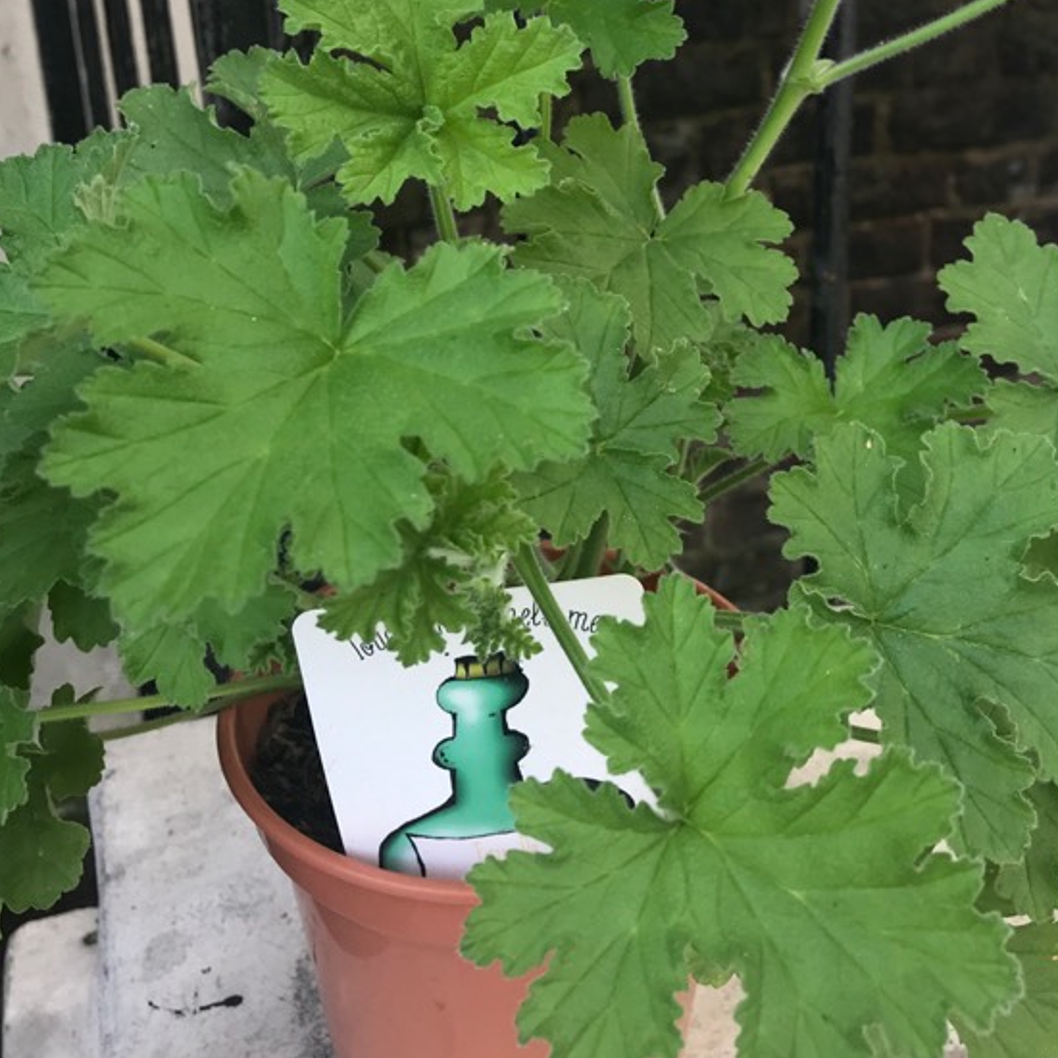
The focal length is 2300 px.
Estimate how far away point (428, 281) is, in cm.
41.8
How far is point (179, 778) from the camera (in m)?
0.661
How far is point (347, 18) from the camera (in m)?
0.451
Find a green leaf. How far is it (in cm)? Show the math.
Pixel: (285, 391)
Opposite edges: (54, 429), (578, 360)
Size in the image = sqrt((578 - 54)^2 + (429 - 360)^2) = 529 px
Real size: about 9.3 cm
Distance = focal length * real size / size in the image = 2300 * 9.3 / 529 = 40.4 cm
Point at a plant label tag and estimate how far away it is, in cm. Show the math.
Pixel: (453, 731)
Opposite edges: (329, 793), (637, 620)
Size in the image = sqrt((637 - 329)^2 + (793 - 620)^2) = 353 px
Real size: about 7.3 cm
Distance = focal length * real size / size in the image = 2300 * 7.3 / 353 = 47.6 cm
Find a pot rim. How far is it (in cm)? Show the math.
Pixel: (308, 849)
Opposite edges: (251, 818), (731, 610)
Size in the image = sqrt((731 - 251)^2 + (818 - 610)^2) = 523 px
Real size: about 10.9 cm
Distance = focal length * real size / size in the image = 2300 * 10.9 / 523 = 47.9 cm
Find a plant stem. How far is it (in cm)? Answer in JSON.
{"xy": [983, 0], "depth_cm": 51.7}
